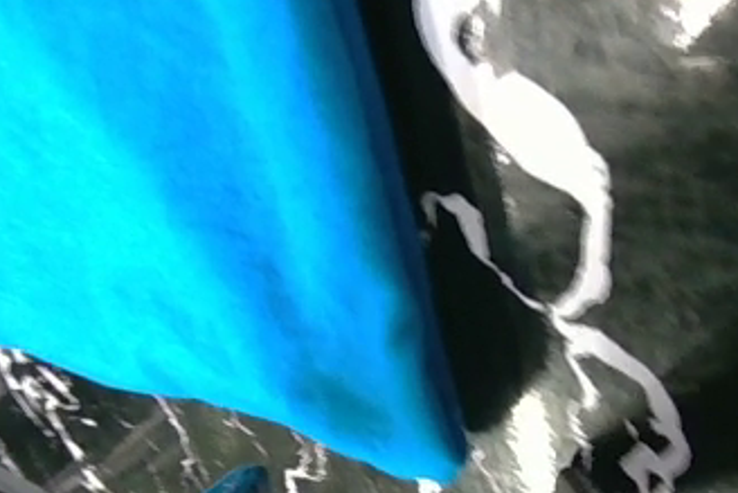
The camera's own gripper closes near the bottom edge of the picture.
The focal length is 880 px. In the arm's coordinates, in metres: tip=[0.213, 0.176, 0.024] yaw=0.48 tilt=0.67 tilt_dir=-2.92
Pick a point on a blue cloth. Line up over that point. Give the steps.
Blue cloth: pixel (55, 59)
Going straight down, the gripper lands at: (425, 471)
Gap right in the picture: about -0.067 m
Gap up in the picture: about 0.060 m
Picture right, in the arm's axes = (cos(yaw), sin(yaw)) = (cos(0.48), sin(0.48)) = (0.887, 0.462)
Picture up, in the arm's axes = (-sin(yaw), cos(yaw)) = (-0.462, 0.887)
Move = gap right * picture right + gap up * picture up = -0.067 * (0.887, 0.462) + 0.060 * (-0.462, 0.887) = (-0.087, 0.022) m
Goal = tip + move = (0.213, 0.176) + (-0.087, 0.022) = (0.126, 0.198) m
Length of the move = sqrt((-0.087)^2 + 0.022^2) = 0.090 m
Lined up already (within 0.02 m)? 0.090 >= 0.02, so no
